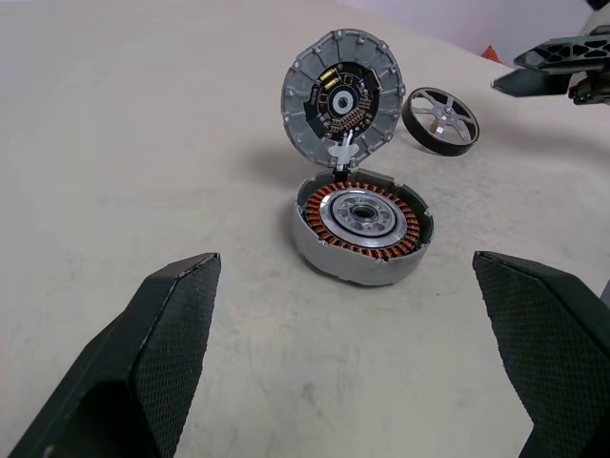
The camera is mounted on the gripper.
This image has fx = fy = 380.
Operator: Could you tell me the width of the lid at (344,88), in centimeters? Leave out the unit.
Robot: 7.9
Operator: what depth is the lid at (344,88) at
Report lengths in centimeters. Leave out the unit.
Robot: 23.2
